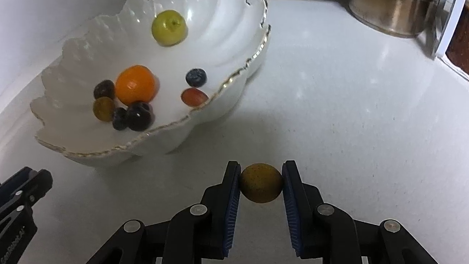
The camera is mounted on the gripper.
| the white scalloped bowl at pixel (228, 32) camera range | 0.27 m. |
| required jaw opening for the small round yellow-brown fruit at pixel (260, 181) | 0.02 m. |
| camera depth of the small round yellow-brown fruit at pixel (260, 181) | 0.10 m. |
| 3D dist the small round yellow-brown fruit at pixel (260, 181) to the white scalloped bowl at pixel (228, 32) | 0.21 m. |
